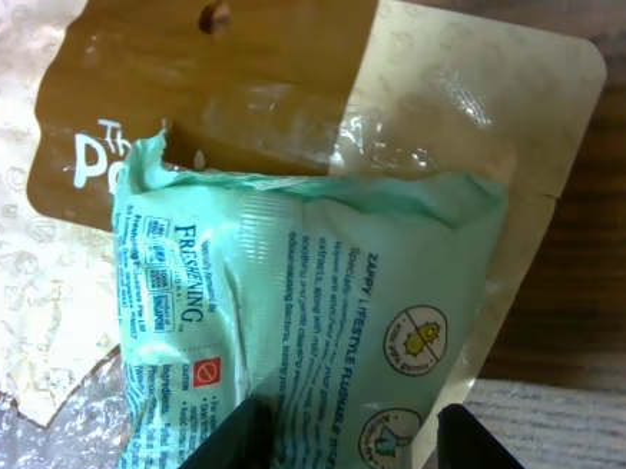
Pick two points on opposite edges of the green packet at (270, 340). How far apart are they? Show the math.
Physical size ≈ 6.4 cm
Edges: (119, 320), (451, 364)
Size in pixels = sqrt((451 - 119)^2 + (364 - 320)^2) = 335 px
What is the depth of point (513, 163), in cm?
8.7
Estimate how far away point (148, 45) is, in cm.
9.8
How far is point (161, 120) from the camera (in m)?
0.097
